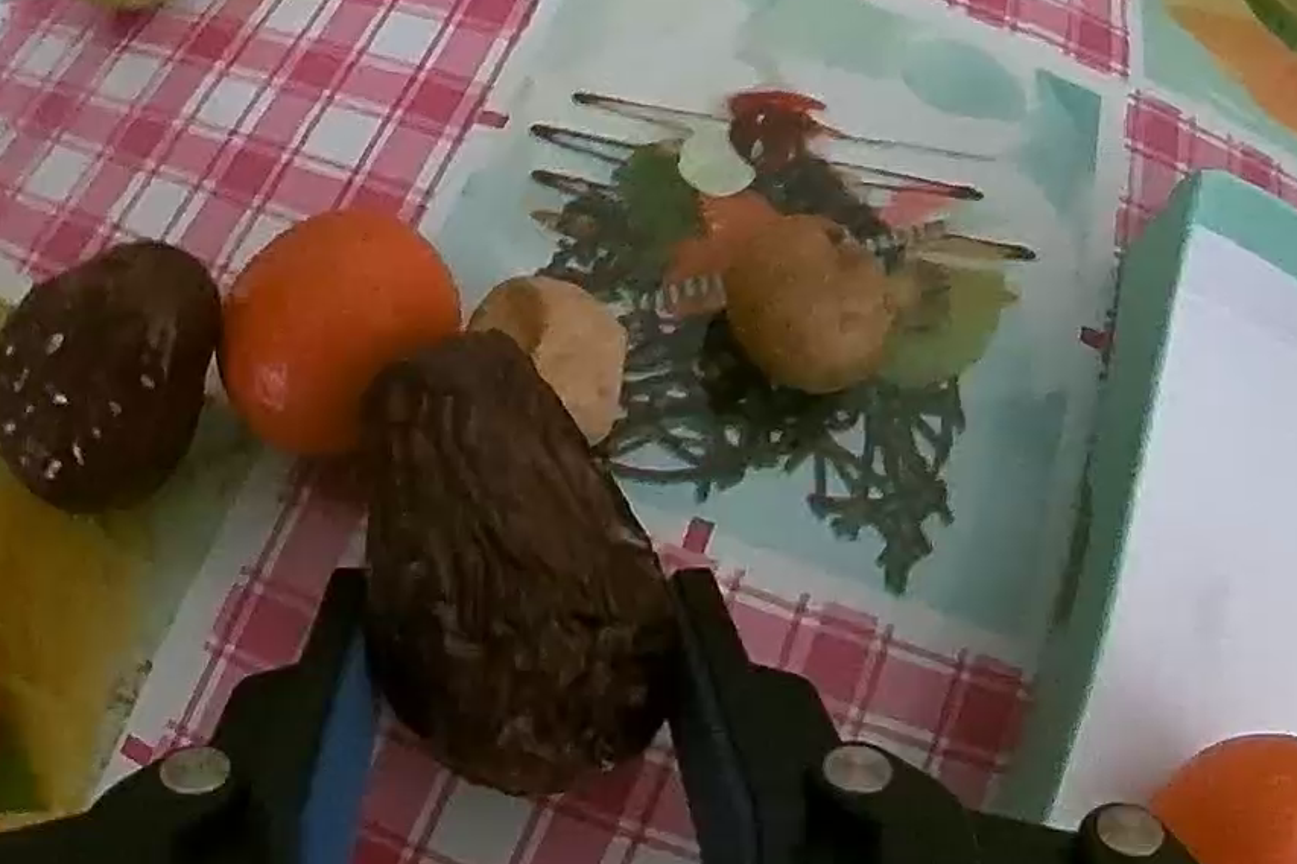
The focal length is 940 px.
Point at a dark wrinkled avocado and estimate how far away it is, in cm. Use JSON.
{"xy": [520, 618], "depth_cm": 9.5}
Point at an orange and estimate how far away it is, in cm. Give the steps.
Location: (344, 295)
Edges: (242, 419), (414, 230)
Size in the image = √((414 - 242)² + (419 - 230)²) = 256 px
Actual size ≈ 3.4 cm
Distance = focal length · actual size / size in the image = 940 · 3.4 / 256 = 12.5 cm
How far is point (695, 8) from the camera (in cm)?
17.2
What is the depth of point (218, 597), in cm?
13.2
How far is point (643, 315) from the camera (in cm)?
14.9
